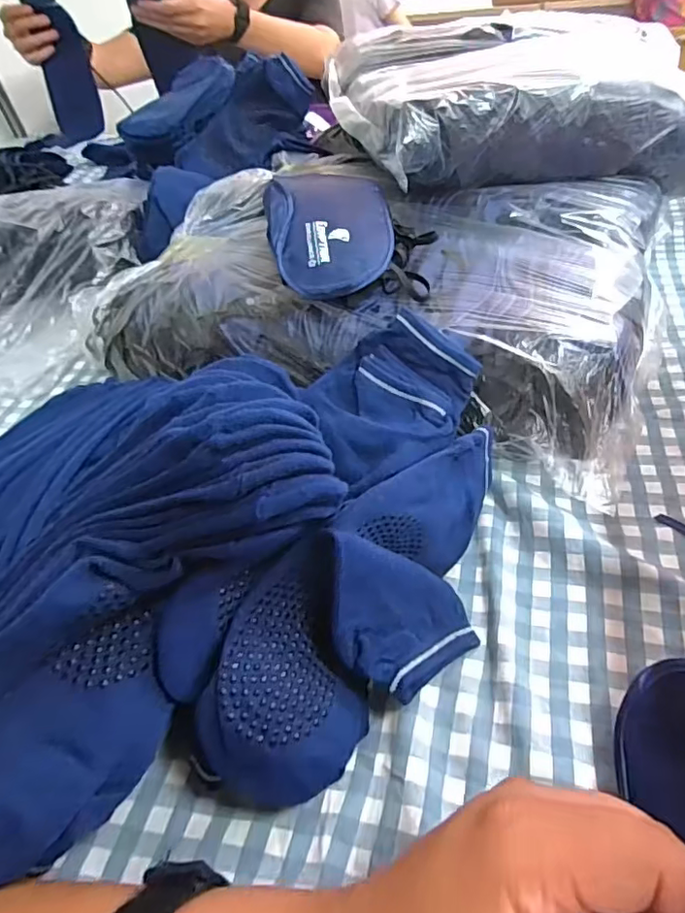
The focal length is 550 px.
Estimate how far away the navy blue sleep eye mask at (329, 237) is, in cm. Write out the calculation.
Opposite edges: (267, 237), (394, 237)
Actual span ≈ 9.6 cm
Span in pixels = 394 − 267 = 127 px
Distance from the camera = focal length × actual span / span in pixels = 550 × 9.6 / 127 = 41.6 cm
